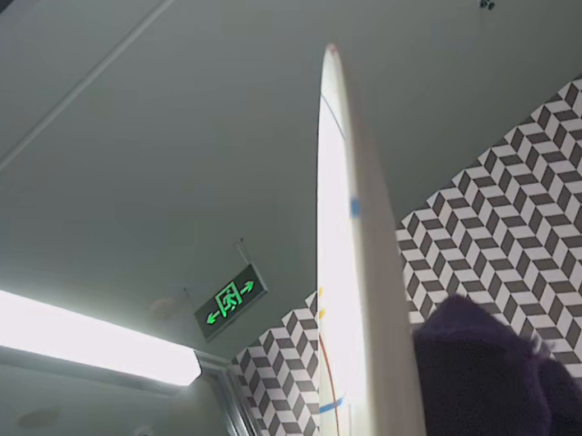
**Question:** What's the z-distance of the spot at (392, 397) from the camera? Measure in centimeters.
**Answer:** 7.5

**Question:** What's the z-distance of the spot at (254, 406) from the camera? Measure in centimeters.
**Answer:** 84.3

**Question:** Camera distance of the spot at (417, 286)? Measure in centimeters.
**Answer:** 79.3

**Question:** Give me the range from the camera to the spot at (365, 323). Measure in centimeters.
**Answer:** 7.9

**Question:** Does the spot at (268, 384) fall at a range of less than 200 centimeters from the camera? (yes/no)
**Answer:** yes

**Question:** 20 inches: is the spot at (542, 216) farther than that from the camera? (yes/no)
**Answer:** yes

